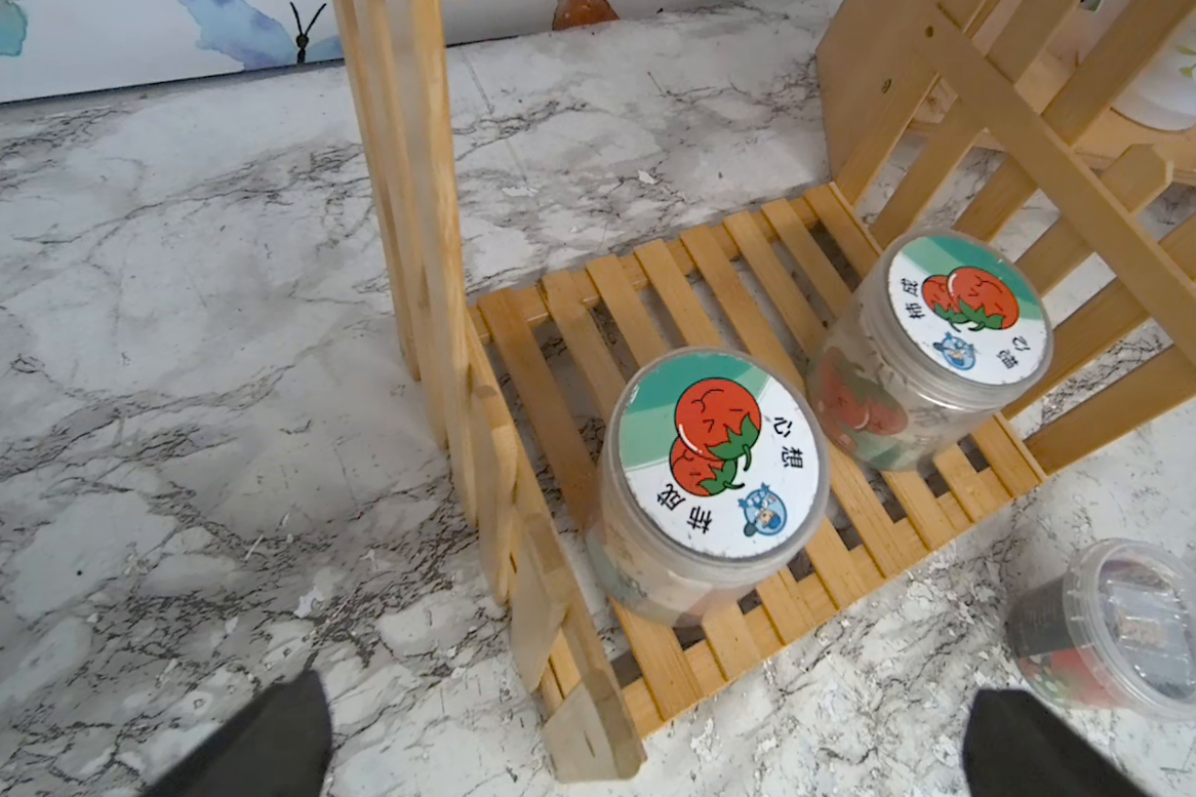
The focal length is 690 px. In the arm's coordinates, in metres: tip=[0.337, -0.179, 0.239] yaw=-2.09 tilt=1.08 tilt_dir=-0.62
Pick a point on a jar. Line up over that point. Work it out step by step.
Jar: at (713, 454)
Where the gripper would land: (540, 796)
Error right in the picture: about 0.047 m
Error up in the picture: about 0.093 m
Picture right, in the arm's axes = (cos(yaw), sin(yaw)) = (cos(-2.09), sin(-2.09)) = (-0.496, -0.868)
Picture up, in the arm's axes = (-sin(yaw), cos(yaw)) = (0.868, -0.496)
Move = error right * picture right + error up * picture up = 0.047 * (-0.496, -0.868) + 0.093 * (0.868, -0.496) = (0.057, -0.087) m
New position = tip + move = (0.337, -0.179) + (0.057, -0.087) = (0.394, -0.266) m
Distance to move = sqrt(0.057^2 + (-0.087)^2) = 0.104 m
Lined up to begin with (within 0.02 m)? 0.104 >= 0.02, so no
